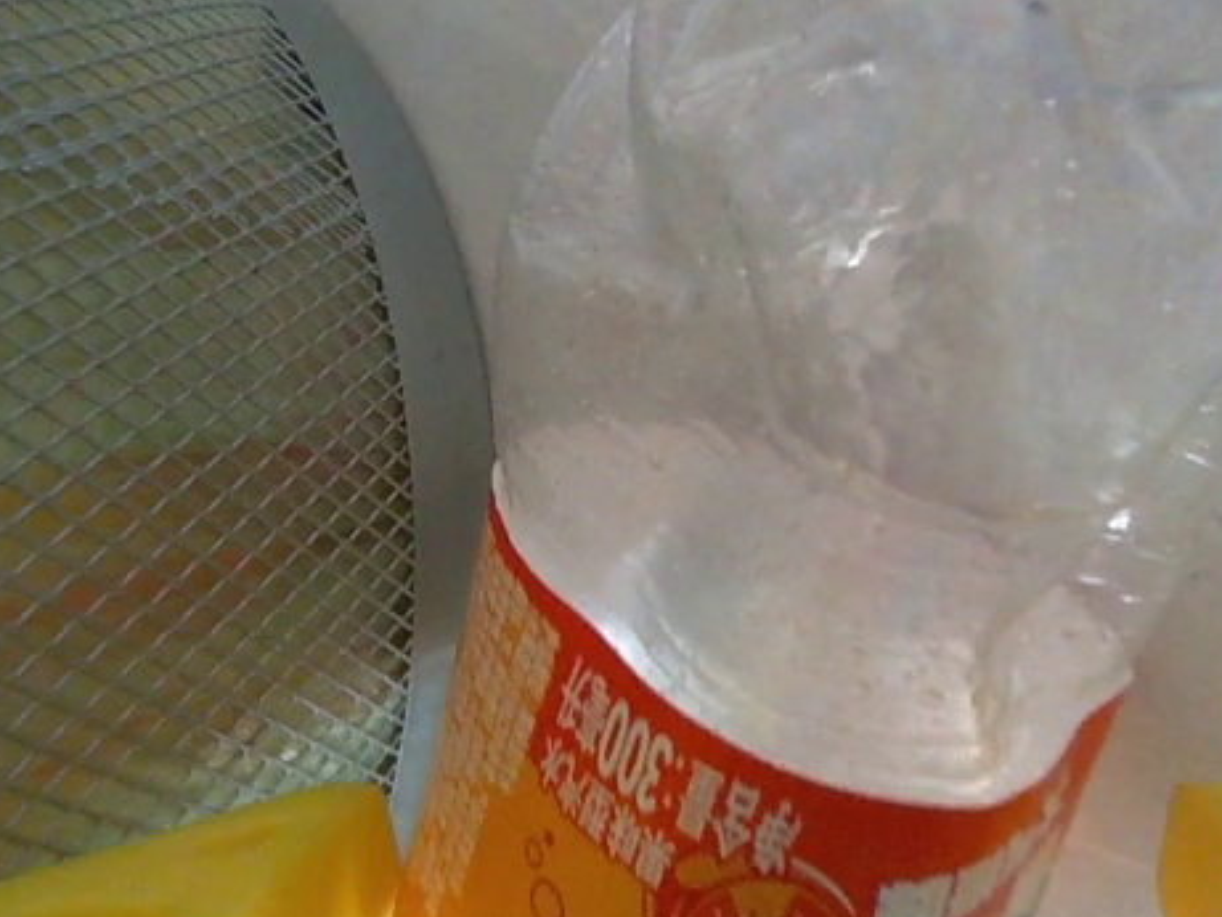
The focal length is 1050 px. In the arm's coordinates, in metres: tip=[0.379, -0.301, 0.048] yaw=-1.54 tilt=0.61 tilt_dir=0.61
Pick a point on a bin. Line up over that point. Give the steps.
Bin: pixel (149, 417)
Where the gripper would land: (778, 839)
Offset right in the picture ≈ -0.049 m
Offset up in the picture ≈ 0.039 m
Picture right, in the arm's axes = (cos(yaw), sin(yaw)) = (cos(-1.54), sin(-1.54)) = (0.031, -1.000)
Picture up, in the arm's axes = (-sin(yaw), cos(yaw)) = (1.000, 0.031)
Move = offset right · picture right + offset up · picture up = -0.049 · (0.031, -1.000) + 0.039 · (1.000, 0.031) = (0.037, 0.050) m
Target = tip + move = (0.379, -0.301) + (0.037, 0.050) = (0.416, -0.251) m
Length of the move = √(0.037² + 0.050²) = 0.062 m
Lined up to begin with (within 0.02 m)? 0.062 ≥ 0.02, so no
